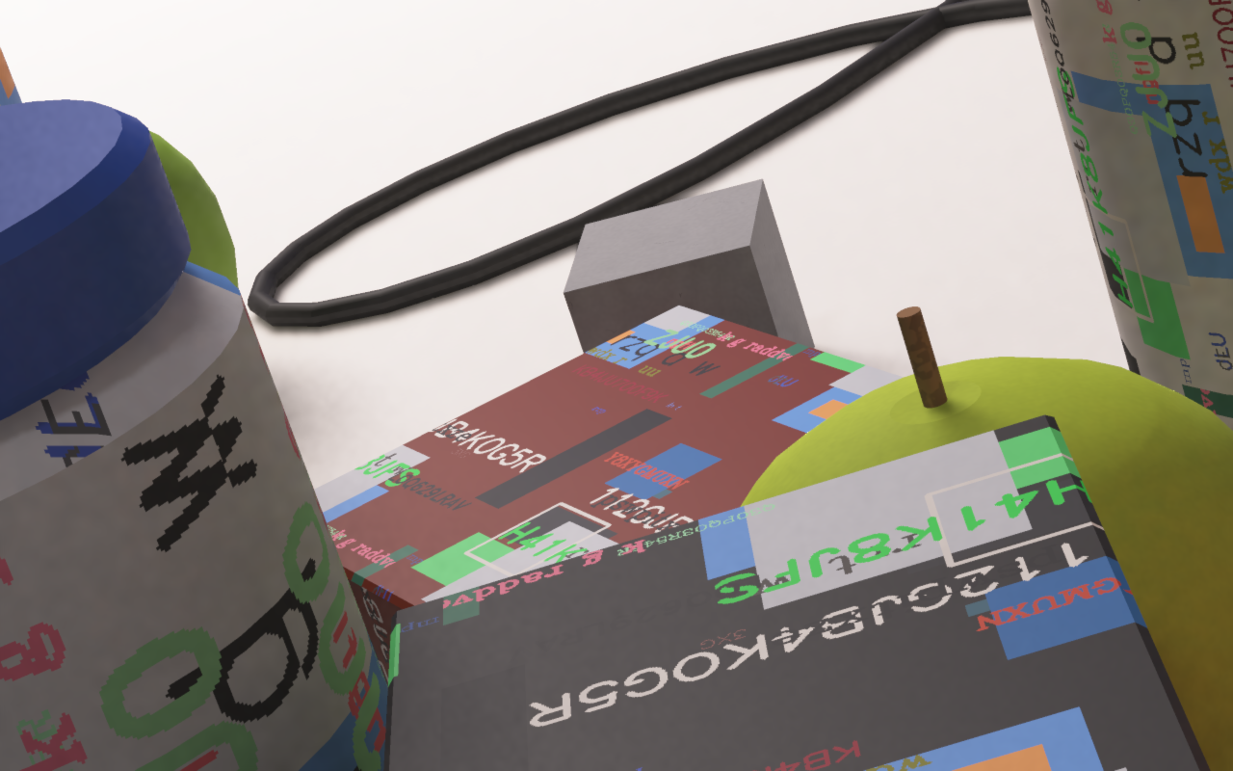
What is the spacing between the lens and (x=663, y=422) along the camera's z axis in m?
0.45

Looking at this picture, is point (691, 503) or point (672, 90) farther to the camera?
point (672, 90)

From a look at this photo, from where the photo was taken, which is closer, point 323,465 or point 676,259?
point 676,259

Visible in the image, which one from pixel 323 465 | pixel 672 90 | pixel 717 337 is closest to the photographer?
pixel 717 337

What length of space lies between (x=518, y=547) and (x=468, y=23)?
38.2 cm

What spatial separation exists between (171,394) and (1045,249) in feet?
0.88

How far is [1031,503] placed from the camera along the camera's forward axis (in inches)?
11.29

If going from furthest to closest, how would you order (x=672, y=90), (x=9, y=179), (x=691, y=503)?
(x=672, y=90) → (x=691, y=503) → (x=9, y=179)

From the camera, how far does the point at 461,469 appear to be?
1.503 feet

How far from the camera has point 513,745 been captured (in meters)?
0.28

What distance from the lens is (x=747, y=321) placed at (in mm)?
507

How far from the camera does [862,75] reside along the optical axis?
2.148 feet

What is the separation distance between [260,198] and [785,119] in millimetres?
129

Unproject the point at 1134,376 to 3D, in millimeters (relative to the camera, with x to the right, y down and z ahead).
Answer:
(53, -1, 348)

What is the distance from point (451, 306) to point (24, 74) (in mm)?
312

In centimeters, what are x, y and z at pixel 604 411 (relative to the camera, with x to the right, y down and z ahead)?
(-0.2, 0.3, 46.2)

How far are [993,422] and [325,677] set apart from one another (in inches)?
2.79

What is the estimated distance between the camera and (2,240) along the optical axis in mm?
293

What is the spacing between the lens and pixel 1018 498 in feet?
0.95

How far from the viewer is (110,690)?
0.30m

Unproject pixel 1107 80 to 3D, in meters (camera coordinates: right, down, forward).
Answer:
(0.058, -0.036, 0.400)

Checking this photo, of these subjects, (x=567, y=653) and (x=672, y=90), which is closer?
(x=567, y=653)

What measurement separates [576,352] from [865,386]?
0.13 metres
